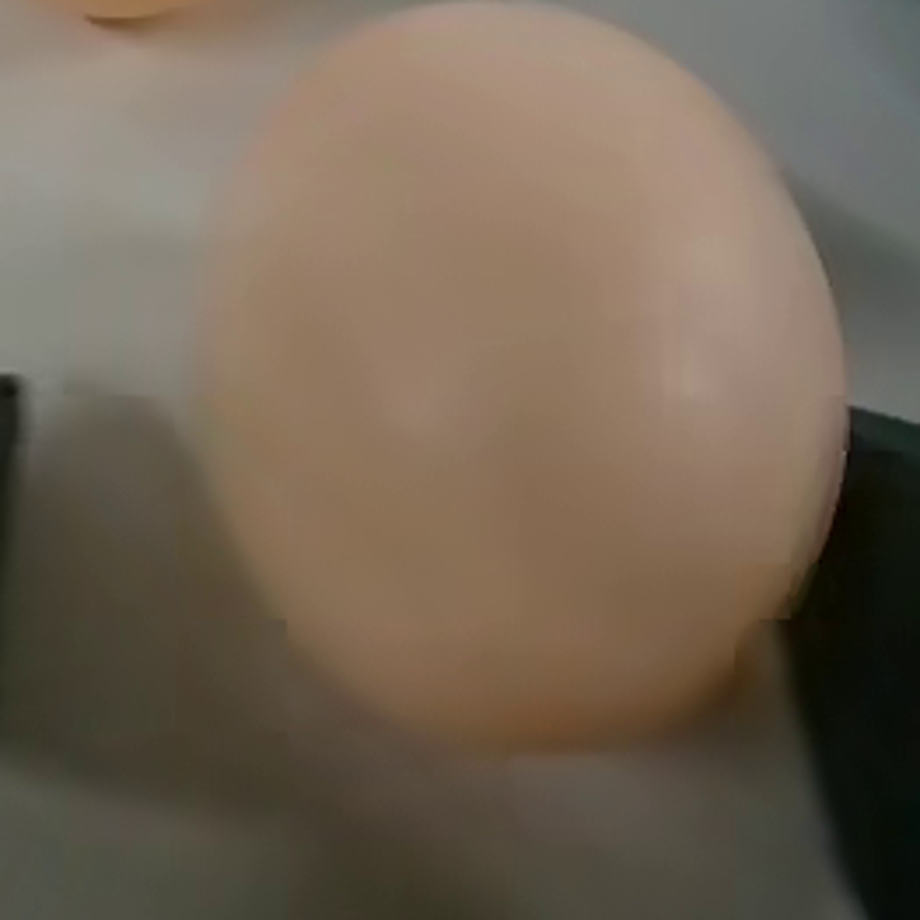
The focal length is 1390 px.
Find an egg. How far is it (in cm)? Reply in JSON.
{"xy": [522, 393], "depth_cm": 7.5}
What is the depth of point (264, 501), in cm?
8.2
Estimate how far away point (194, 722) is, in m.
0.091
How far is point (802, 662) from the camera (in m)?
0.089
